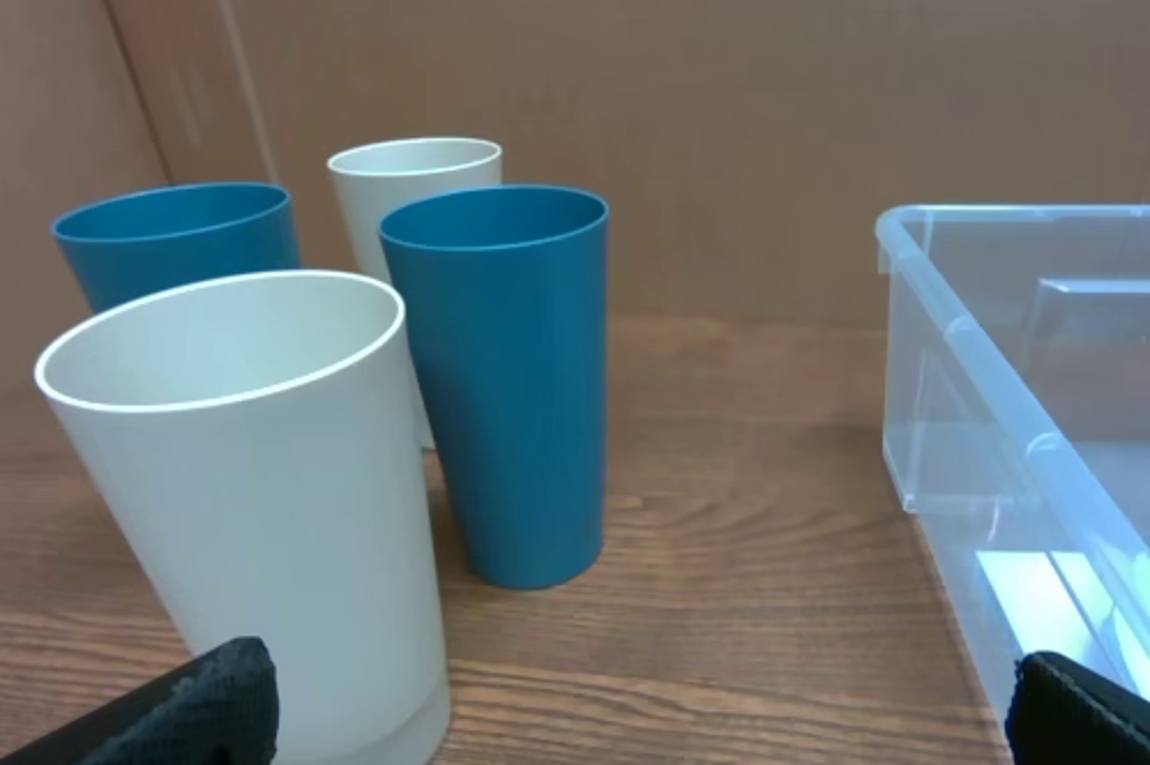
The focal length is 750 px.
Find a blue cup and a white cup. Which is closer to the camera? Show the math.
Blue cup: pixel (496, 250), depth ≈ 25.5 cm
White cup: pixel (399, 180), depth ≈ 35.9 cm
Depths: 25.5 < 35.9
Answer: blue cup
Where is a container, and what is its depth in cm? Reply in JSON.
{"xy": [1137, 395], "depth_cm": 42.0}
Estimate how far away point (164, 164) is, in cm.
63.0
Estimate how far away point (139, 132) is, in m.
0.609
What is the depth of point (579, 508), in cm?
33.7
